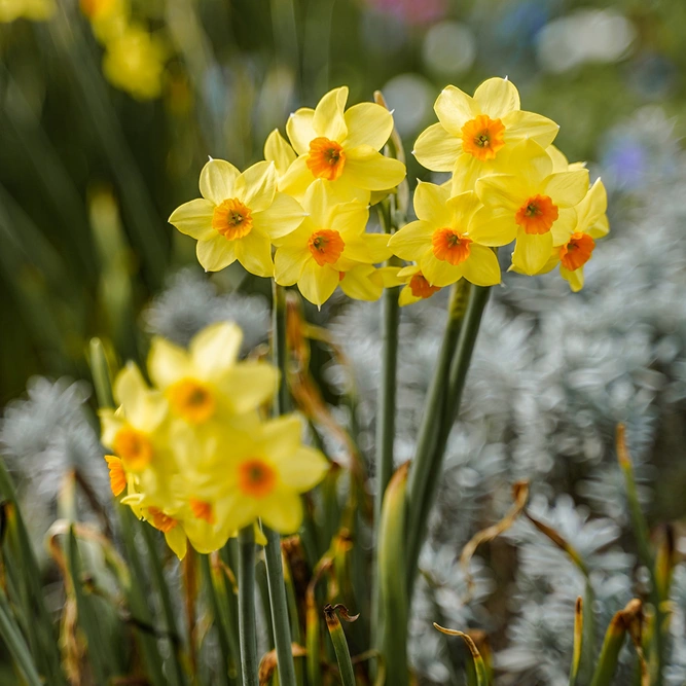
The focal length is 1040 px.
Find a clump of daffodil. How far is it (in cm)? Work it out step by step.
Location: (206, 444)
Edges: (132, 364), (284, 533)
Span in the image = √((284 - 132)² + (533 - 364)²) = 227 px
Actual span ≈ 6.2 cm
Distance = focal length · actual span / span in the image = 1040 · 6.2 / 227 = 28.4 cm
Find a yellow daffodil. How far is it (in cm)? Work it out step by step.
Location: (478, 132)
Edges: (417, 158), (539, 114)
Span in the image = √((539 - 417)² + (158 - 114)²) = 130 px
Actual span ≈ 4.4 cm
Distance = focal length · actual span / span in the image = 1040 · 4.4 / 130 = 35.2 cm
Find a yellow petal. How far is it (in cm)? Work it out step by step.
Location: (372, 169)
Edges: (346, 161), (403, 178)
Span in the image = √((403 - 346)² + (178 - 161)²) = 59 px
Actual span ≈ 2.0 cm
Distance = focal length · actual span / span in the image = 1040 · 2.0 / 59 = 35.3 cm
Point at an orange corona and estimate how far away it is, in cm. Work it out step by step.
Location: (483, 137)
Edges: (470, 154), (497, 119)
Span in the image = √((497 - 470)² + (154 - 119)²) = 44 px
Actual span ≈ 1.5 cm
Distance = focal length · actual span / span in the image = 1040 · 1.5 / 44 = 35.5 cm
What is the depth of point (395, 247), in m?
0.345
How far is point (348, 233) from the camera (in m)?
0.340
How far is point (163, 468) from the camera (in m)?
0.288
